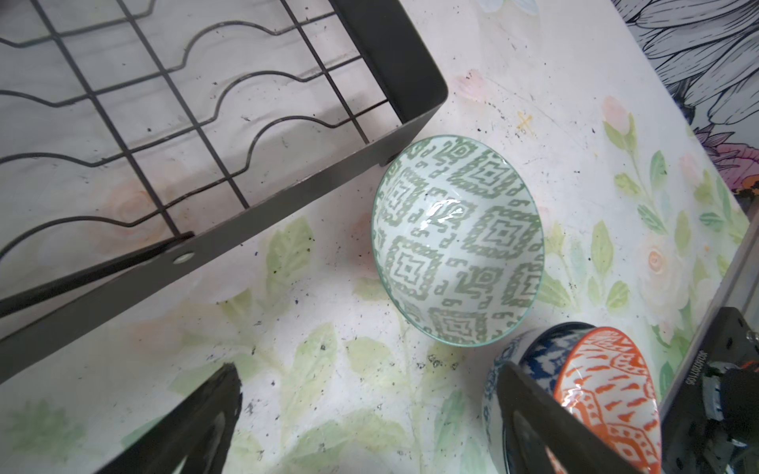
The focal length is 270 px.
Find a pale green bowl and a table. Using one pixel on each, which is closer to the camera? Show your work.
Pale green bowl: at (457, 242), depth ≈ 21.0 cm
Table: at (328, 328), depth ≈ 18.2 cm
Comparison: 18.2 < 21.0
Answer: table
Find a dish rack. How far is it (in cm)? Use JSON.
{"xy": [394, 61], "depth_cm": 17.2}
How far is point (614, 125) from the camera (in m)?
0.309
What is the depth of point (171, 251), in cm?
10.2
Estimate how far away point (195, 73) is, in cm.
17.3
